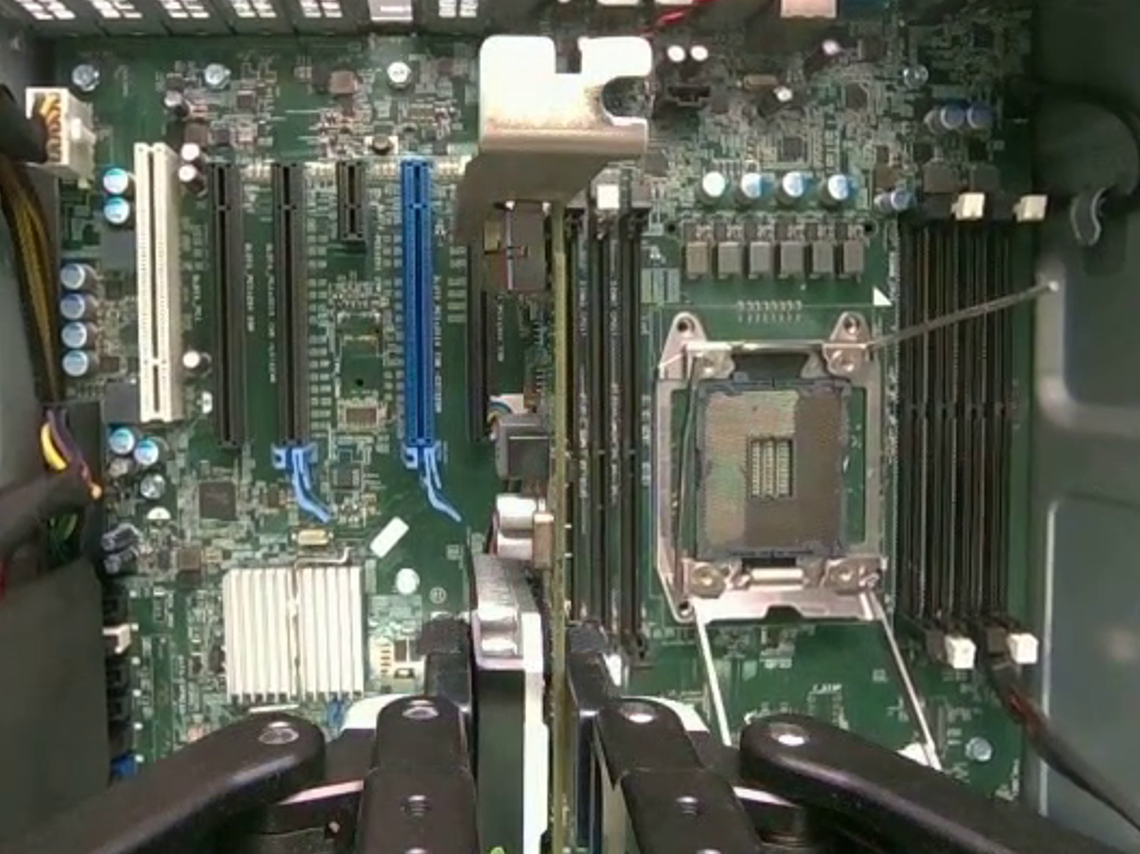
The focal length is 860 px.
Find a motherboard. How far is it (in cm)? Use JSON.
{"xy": [316, 379], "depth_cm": 27.7}
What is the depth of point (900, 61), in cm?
28.0
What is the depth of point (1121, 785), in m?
0.253
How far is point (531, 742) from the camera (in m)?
0.132
